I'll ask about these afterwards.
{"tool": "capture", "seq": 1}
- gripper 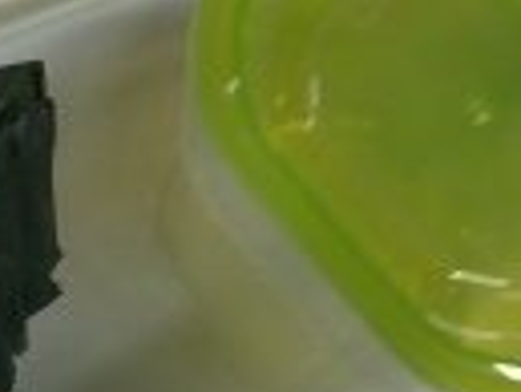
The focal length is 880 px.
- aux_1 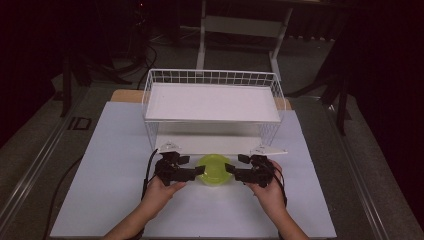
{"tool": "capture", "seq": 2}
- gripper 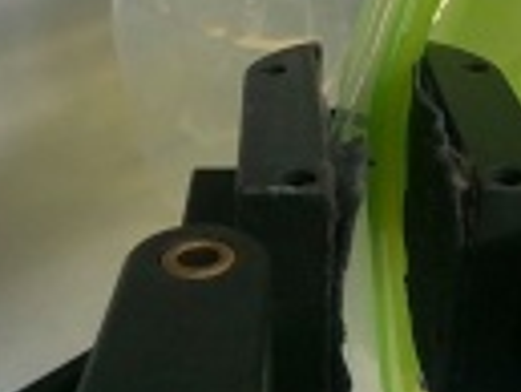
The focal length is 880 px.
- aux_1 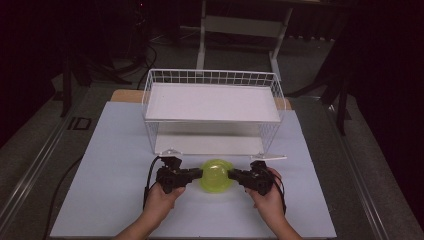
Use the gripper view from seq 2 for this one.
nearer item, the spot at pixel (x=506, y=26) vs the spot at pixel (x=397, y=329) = The spot at pixel (x=397, y=329)
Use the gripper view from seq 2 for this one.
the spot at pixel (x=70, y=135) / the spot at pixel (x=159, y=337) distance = 0.126 m
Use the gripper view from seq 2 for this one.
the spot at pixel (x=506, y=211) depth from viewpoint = 0.076 m
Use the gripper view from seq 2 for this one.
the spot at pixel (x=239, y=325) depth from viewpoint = 0.064 m
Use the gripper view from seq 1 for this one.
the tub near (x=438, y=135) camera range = 0.148 m
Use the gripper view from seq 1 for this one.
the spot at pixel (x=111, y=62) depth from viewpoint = 0.200 m
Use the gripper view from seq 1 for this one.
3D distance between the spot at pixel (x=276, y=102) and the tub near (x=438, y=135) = 0.031 m
